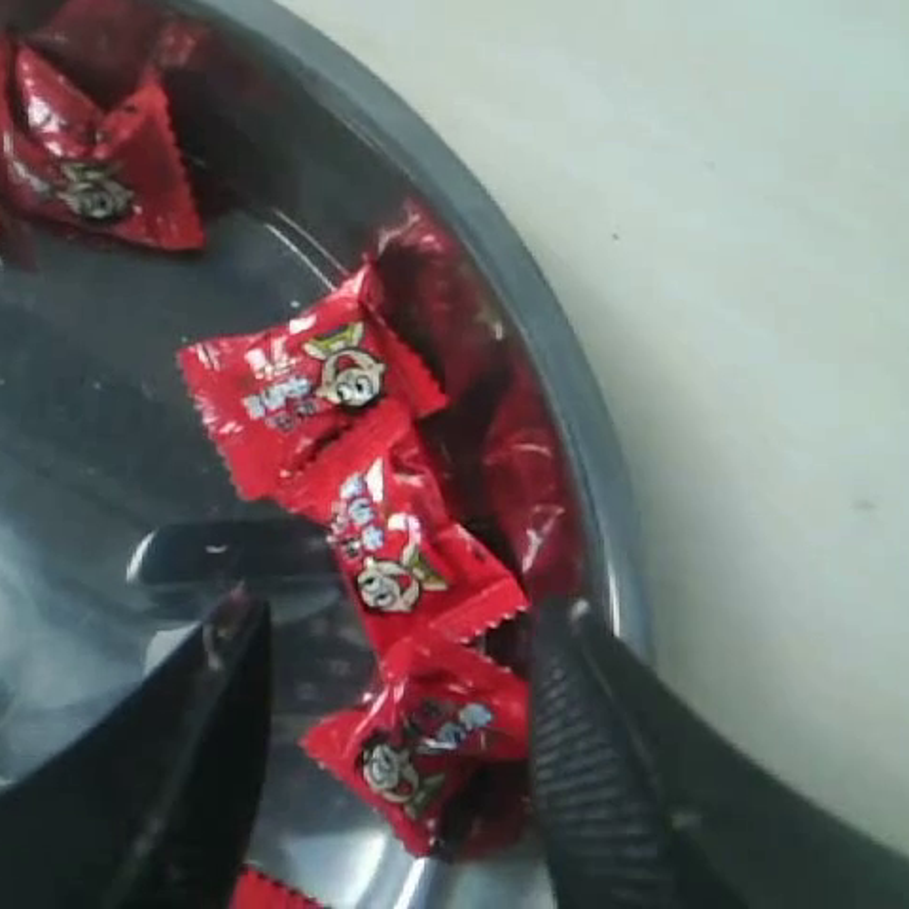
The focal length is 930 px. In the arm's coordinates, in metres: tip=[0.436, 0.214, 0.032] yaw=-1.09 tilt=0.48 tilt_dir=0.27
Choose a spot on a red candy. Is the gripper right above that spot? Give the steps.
Red candy: at (425, 741)
Going straight down, the gripper lands at: (383, 629)
Gap right in the picture ≈ 0.007 m
Gap up in the picture ≈ -0.017 m
Picture right, in the arm's axes = (cos(yaw), sin(yaw)) = (cos(-1.09), sin(-1.09)) = (0.462, -0.887)
Picture up, in the arm's axes = (-sin(yaw), cos(yaw)) = (0.887, 0.462)
Move = gap right · picture right + gap up · picture up = 0.007 · (0.462, -0.887) + (-0.017) · (0.887, 0.462) = (-0.012, -0.014) m
Target = tip + move = (0.436, 0.214) + (-0.012, -0.014) = (0.424, 0.200) m
Distance to move = √((-0.012)² + (-0.014)²) = 0.018 m
Lined up (within 0.02 m)? 0.018 < 0.02, so yes
